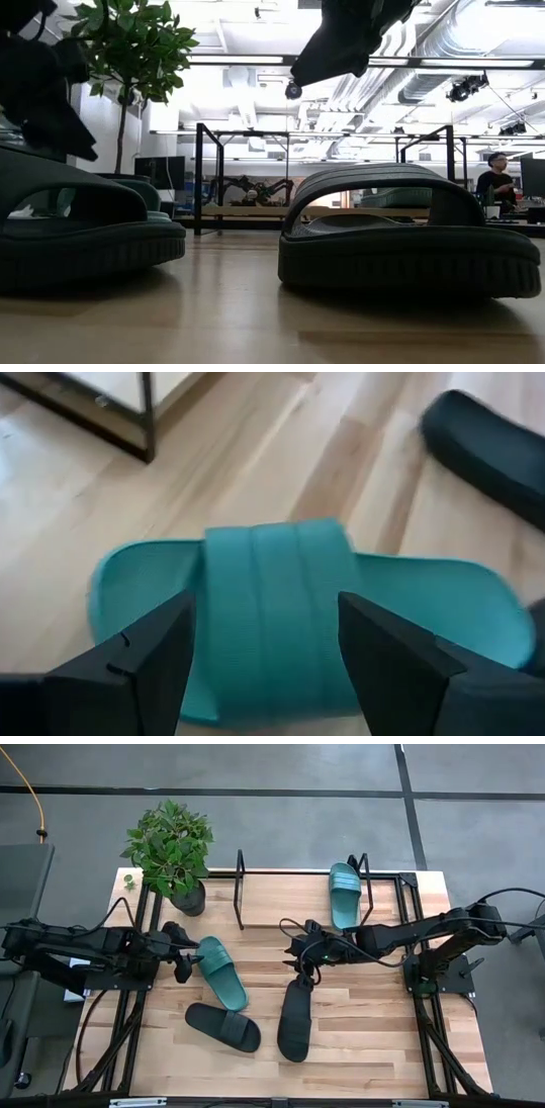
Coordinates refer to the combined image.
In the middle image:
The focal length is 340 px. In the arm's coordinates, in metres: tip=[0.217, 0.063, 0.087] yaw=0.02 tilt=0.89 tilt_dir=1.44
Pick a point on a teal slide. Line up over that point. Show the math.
Teal slide: at (307, 621)
Where the gripper would land: (241, 651)
Offset right in the picture ≈ 0.031 m
Offset up in the picture ≈ 0.013 m
Picture right, in the arm's axes = (cos(yaw), sin(yaw)) = (cos(0.02), sin(0.02)) = (1.000, 0.020)
Picture up, in the arm's axes = (-sin(yaw), cos(yaw)) = (-0.020, 1.000)
Move = offset right × picture right + offset up × picture up = 0.031 × (1.000, 0.020) + 0.013 × (-0.020, 1.000) = (0.031, 0.014) m
New position = tip + move = (0.217, 0.063) + (0.031, 0.014) = (0.248, 0.077) m
Distance to move = √(0.031² + 0.014²) = 0.034 m
Lined up already (within 0.02 m)? 0.034 ≥ 0.02, so no
